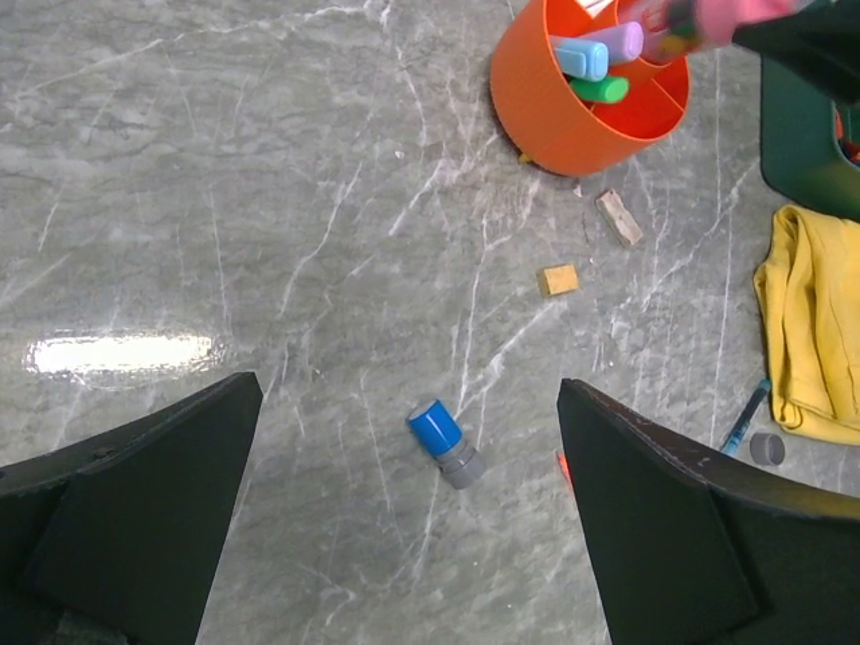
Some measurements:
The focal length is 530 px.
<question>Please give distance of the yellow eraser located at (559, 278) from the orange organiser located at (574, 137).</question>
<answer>around 11.2 cm</answer>
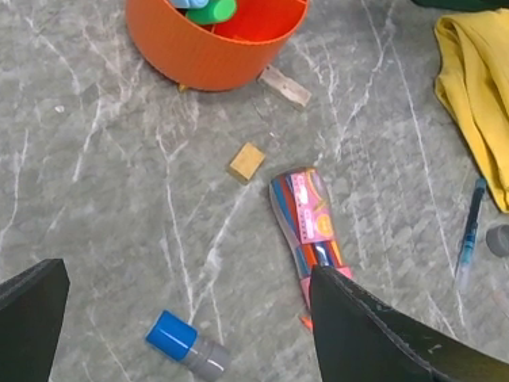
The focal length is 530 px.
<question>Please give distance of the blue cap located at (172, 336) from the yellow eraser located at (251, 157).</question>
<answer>around 18.0 cm</answer>
